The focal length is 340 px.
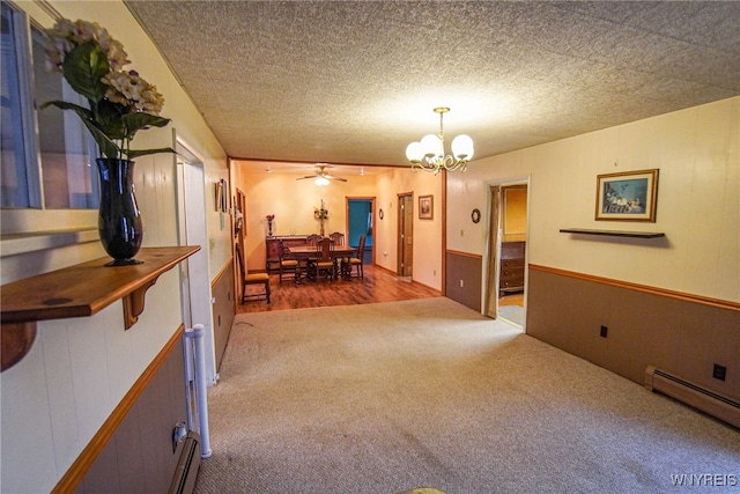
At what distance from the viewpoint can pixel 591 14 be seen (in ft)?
4.62

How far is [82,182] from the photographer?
0.96 meters

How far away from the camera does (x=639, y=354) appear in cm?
302

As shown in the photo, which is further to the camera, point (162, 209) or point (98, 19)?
point (162, 209)

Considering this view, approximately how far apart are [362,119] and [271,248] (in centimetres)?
585

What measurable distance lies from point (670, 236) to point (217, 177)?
167 inches

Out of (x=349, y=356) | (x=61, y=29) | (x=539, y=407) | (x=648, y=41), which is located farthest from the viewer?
(x=349, y=356)

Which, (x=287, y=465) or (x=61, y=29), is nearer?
(x=61, y=29)

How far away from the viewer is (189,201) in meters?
2.87

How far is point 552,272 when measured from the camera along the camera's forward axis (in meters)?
3.93

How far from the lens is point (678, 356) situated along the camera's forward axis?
274cm

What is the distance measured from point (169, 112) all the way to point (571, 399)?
344 centimetres

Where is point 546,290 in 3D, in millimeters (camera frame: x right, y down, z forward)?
(2053, 512, 4004)

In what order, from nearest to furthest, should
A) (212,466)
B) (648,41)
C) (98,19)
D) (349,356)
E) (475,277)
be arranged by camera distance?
(98,19), (648,41), (212,466), (349,356), (475,277)

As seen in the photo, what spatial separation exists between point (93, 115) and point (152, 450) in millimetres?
1300

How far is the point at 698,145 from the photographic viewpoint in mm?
2600

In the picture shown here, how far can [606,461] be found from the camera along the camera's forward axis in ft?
6.76

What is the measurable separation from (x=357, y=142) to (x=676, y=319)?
3.32m

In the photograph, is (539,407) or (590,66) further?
(539,407)

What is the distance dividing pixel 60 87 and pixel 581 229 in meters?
3.93

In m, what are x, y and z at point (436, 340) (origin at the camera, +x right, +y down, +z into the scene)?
(0.77, 1.09, 3.99)

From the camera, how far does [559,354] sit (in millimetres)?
3633

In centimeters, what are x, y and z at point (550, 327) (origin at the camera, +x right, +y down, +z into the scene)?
(207, 92, 393)
